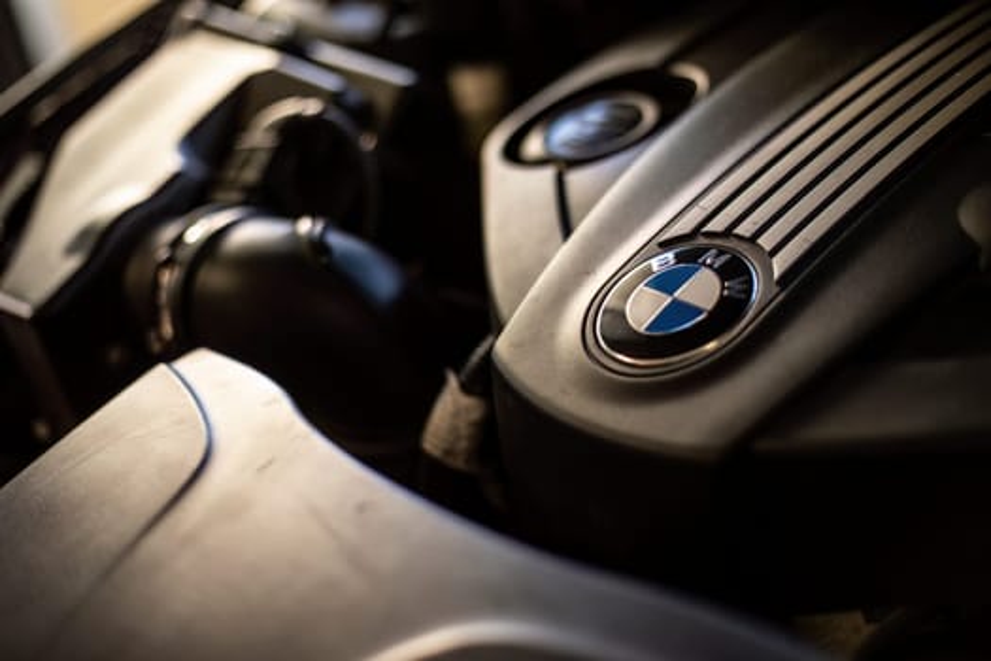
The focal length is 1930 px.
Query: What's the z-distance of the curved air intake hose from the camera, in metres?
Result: Maybe 0.882 meters.
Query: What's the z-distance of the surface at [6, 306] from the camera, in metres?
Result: Maybe 0.920 meters.
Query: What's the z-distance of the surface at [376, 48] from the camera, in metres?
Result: Maybe 1.177 meters.
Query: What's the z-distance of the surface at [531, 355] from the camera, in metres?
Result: Maybe 0.739 meters.
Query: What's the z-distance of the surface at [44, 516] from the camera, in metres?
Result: Maybe 0.715 meters.
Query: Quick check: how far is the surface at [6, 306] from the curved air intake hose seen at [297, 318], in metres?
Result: Just about 0.148 meters.
